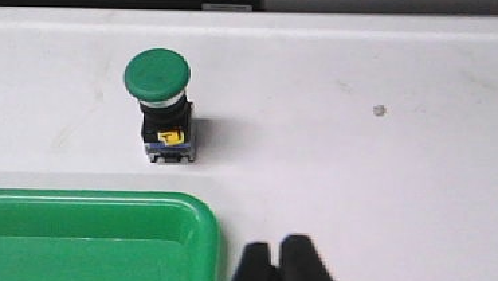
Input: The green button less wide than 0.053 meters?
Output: yes
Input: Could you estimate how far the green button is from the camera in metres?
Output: Around 0.387 meters.
